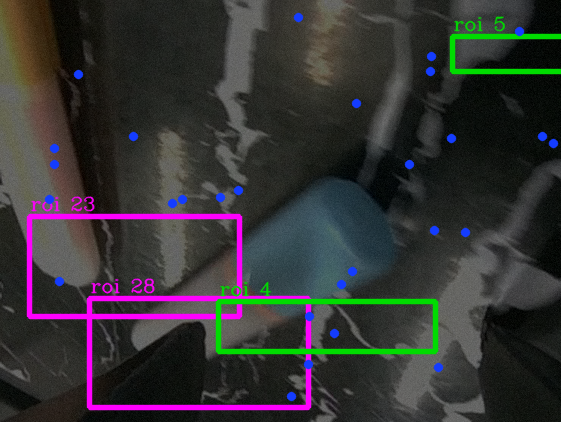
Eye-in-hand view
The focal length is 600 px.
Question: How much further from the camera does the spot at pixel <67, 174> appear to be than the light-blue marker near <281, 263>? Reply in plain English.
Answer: Seen from the camera, the spot at pixel <67, 174> lies further off than the light-blue marker near <281, 263> by about 3.6cm.

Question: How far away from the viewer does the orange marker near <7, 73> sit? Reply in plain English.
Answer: Measured from the camera, the orange marker near <7, 73> is 14.9cm away.

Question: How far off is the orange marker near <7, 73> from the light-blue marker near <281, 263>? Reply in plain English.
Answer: The direct distance between the light-blue marker near <281, 263> and the orange marker near <7, 73> works out to 7.8cm.

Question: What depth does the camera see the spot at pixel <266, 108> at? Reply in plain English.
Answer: The spot at pixel <266, 108> lies at roughly 13.8cm from the camera.

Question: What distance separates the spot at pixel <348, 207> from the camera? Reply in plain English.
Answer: The depth of the spot at pixel <348, 207> is 12.5cm.

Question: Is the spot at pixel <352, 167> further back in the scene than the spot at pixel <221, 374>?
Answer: nope

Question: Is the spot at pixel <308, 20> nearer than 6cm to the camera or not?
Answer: nope

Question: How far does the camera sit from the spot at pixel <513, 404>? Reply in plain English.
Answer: The distance between the lens and the spot at pixel <513, 404> is 11.2cm.

